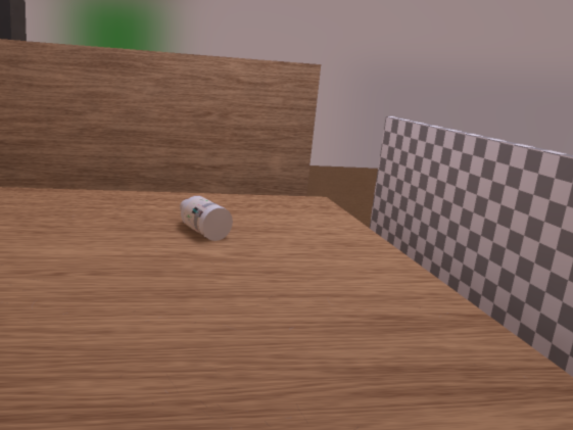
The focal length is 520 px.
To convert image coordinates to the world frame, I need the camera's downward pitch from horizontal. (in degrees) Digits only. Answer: 15
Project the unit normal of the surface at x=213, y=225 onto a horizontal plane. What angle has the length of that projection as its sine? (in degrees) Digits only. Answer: 90
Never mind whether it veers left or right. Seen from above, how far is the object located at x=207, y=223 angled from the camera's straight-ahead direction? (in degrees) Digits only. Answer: 39
